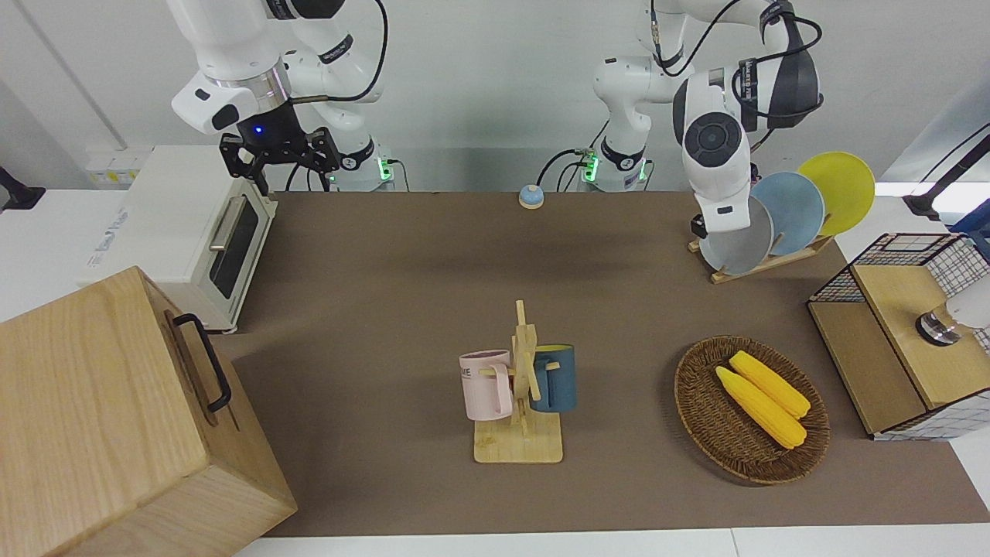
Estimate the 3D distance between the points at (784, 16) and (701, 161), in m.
0.248
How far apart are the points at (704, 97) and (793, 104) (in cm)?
11.2
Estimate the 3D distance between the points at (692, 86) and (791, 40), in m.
0.136
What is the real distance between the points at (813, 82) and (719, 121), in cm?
13.2
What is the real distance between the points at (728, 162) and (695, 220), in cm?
23.9
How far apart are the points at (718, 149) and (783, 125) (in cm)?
12.0
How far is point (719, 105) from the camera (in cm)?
64.6
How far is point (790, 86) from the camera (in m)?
0.623
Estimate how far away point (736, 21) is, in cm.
75.2
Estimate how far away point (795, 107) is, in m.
0.631
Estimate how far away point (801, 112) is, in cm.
64.1
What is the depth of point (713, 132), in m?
0.630
